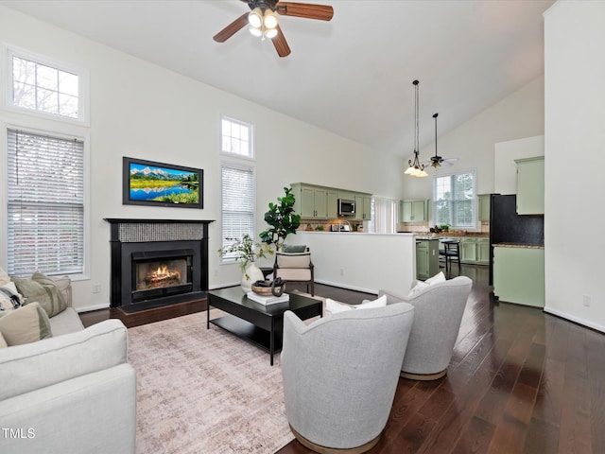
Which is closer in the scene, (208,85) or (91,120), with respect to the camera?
(91,120)

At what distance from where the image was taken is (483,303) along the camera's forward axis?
4559 millimetres

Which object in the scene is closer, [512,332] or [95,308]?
[512,332]

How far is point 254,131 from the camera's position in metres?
6.22

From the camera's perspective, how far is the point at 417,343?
2.22m

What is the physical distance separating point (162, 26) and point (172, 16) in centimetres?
25

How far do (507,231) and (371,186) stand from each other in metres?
4.74

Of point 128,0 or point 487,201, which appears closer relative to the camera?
point 128,0

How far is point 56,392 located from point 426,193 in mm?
10825

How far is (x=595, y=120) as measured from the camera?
3557mm

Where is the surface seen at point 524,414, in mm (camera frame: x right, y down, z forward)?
(1444, 1222, 1900)

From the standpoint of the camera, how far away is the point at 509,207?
5.22 m

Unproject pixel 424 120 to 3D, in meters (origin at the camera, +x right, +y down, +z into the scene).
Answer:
(3.54, -3.08, 8.45)

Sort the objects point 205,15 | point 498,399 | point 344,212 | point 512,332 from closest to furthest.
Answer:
point 498,399
point 512,332
point 205,15
point 344,212

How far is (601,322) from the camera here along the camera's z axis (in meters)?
3.40

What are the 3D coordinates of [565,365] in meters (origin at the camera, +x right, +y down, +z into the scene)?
(2.32, 1.22, 2.57)

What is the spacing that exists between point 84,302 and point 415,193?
9.98m

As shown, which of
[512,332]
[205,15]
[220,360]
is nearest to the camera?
[220,360]

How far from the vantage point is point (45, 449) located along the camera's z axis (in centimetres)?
97

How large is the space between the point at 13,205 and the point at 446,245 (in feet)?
28.0

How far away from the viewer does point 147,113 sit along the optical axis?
4746mm

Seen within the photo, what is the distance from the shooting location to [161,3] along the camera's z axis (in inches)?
149

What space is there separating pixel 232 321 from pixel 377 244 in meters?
2.85
